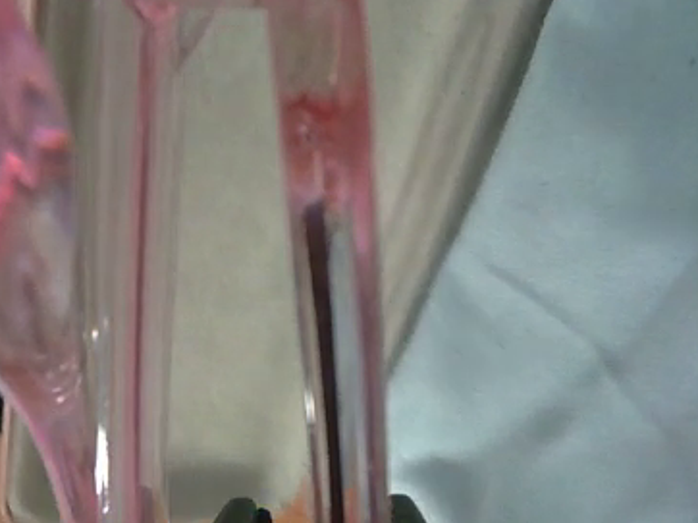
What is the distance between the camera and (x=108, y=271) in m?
0.121

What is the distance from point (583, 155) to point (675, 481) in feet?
0.187

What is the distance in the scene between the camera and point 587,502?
0.143m

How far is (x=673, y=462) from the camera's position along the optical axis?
12.8 cm

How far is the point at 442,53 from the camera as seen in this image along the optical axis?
0.487ft

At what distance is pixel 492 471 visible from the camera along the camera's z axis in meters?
0.159

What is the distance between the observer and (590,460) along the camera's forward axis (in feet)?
0.461

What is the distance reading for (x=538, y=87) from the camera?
0.134m

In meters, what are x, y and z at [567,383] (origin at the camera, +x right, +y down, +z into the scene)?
(0.040, 0.022, 0.141)

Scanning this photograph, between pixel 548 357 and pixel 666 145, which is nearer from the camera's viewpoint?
pixel 666 145

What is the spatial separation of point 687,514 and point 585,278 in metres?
0.043

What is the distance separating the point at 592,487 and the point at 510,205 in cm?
5.4

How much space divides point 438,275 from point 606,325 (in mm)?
38

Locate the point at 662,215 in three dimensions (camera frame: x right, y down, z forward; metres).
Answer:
(0.050, -0.007, 0.122)

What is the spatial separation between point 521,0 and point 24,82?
8.4 cm

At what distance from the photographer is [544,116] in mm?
134

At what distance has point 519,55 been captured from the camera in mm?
136

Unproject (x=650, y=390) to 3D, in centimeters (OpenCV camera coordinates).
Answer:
(5.1, 2.2, 12.9)
